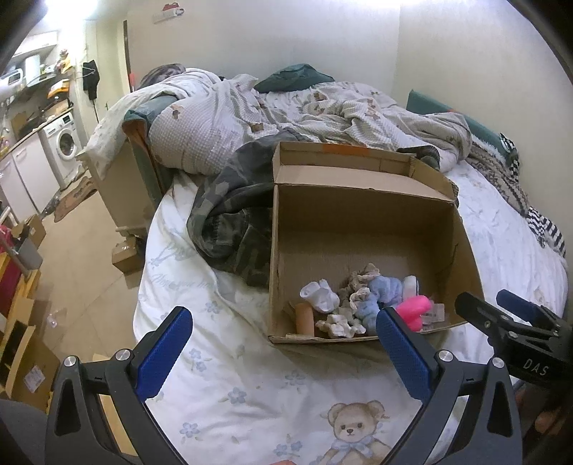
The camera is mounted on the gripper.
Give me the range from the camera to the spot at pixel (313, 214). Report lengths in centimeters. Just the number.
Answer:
31.9
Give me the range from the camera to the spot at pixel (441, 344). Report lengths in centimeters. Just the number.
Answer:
24.5
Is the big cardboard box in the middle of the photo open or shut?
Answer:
Open
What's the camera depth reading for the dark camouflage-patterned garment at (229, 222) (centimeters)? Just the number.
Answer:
33.9
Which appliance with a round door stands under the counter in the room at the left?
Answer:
A white washing machine is under the counter.
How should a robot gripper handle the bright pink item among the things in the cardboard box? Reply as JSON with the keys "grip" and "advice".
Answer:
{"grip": "gentle", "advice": "Close slowly around the pink item and lift it straight up, without snagging the items beside it."}
